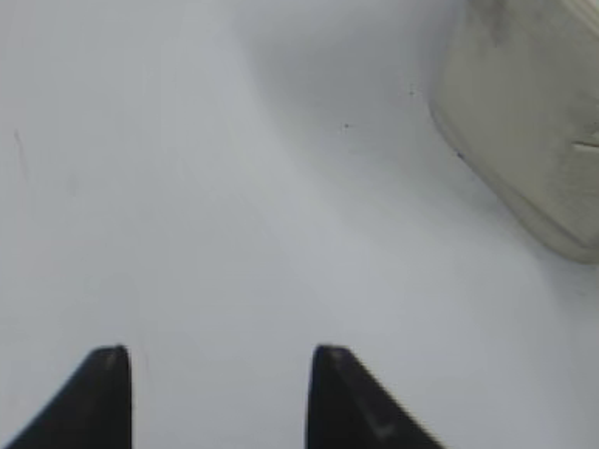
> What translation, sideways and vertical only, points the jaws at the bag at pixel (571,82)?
right 153 mm, up 4 mm
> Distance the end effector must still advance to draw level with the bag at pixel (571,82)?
221 mm
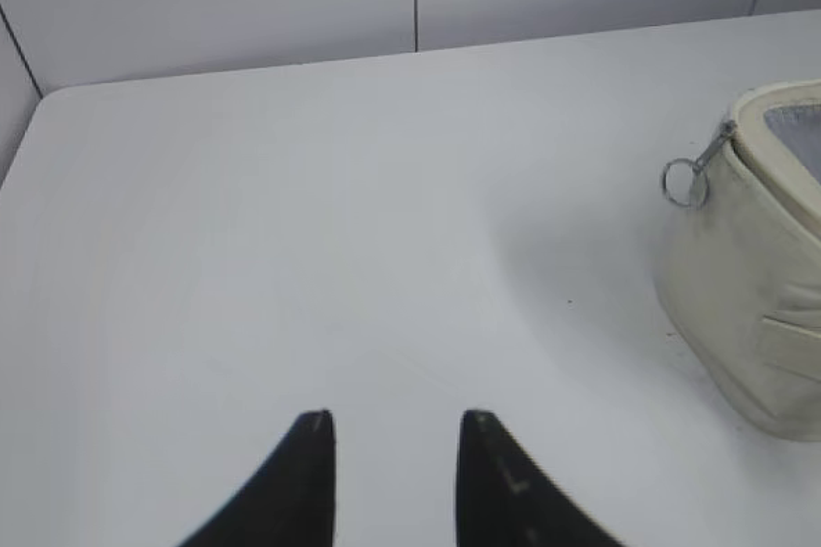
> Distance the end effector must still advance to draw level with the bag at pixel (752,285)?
227 mm
